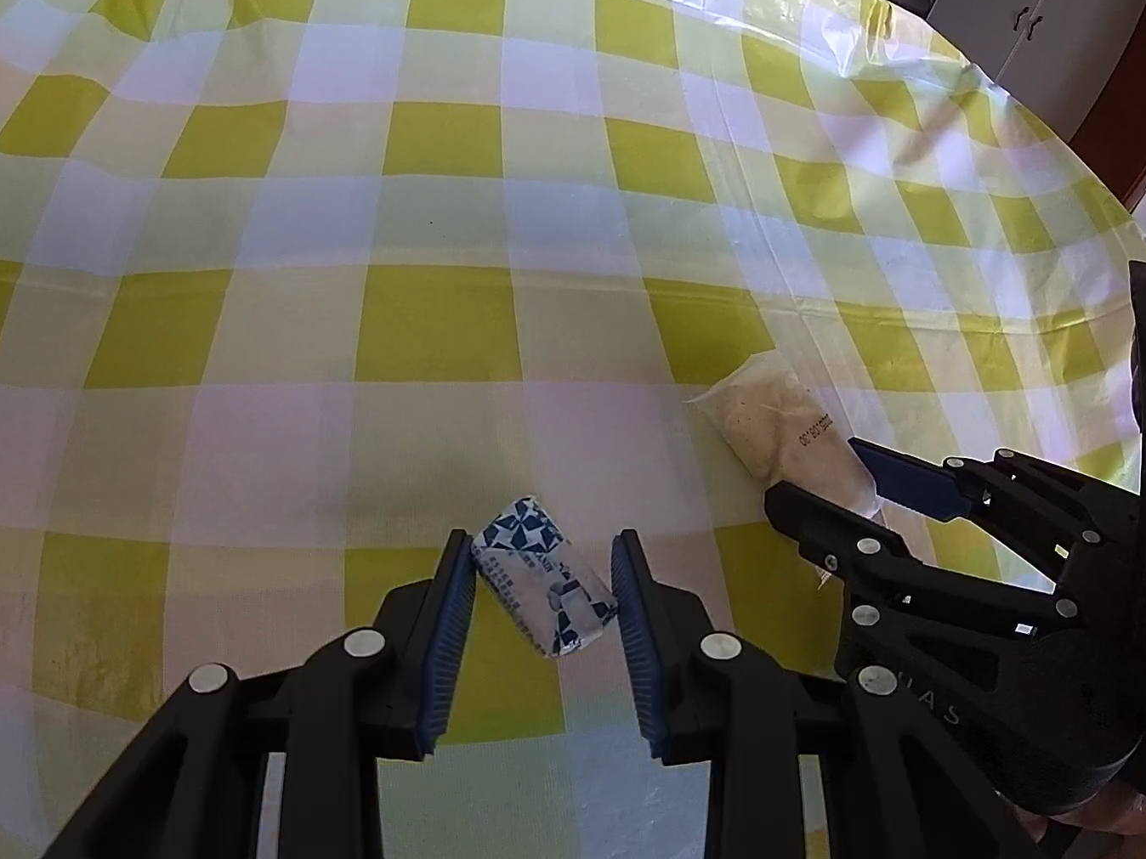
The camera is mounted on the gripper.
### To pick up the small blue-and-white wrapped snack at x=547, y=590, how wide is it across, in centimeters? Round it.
2 cm

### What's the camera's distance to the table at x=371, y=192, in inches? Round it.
8 in

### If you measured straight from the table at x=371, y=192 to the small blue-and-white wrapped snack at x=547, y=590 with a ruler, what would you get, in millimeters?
182 mm

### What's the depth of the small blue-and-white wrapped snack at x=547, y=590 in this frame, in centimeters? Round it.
11 cm

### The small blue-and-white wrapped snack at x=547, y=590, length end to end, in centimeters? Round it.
4 cm

